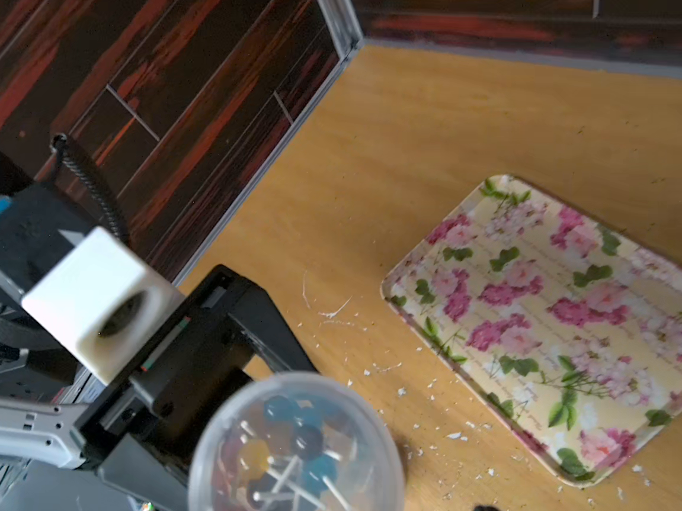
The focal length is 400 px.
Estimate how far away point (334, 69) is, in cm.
82.3
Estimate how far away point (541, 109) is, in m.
0.533
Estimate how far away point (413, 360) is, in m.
0.478
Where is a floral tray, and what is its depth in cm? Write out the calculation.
Location: (580, 323)
Opposite edges: (482, 398), (640, 244)
Apparent size = sqrt((640 - 482)^2 + (398 - 244)^2) = 221 px
Actual size ≈ 21.6 cm
Depth = focal length * actual size / apparent size = 400 * 21.6 / 221 = 39.1 cm
